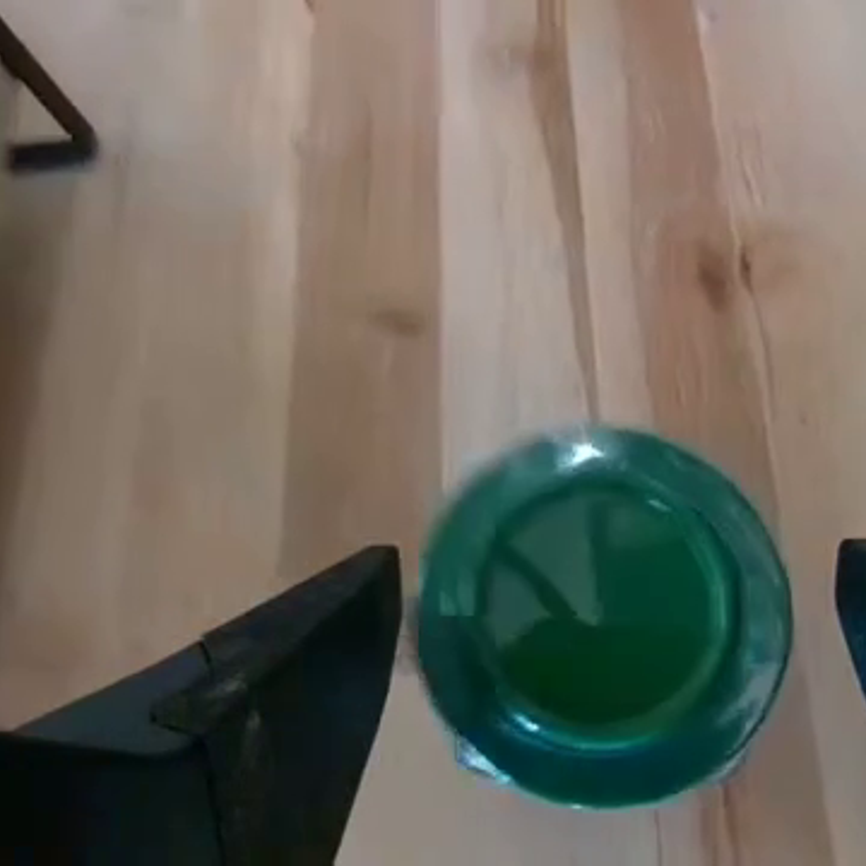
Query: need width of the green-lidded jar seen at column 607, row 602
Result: 4.4 centimetres
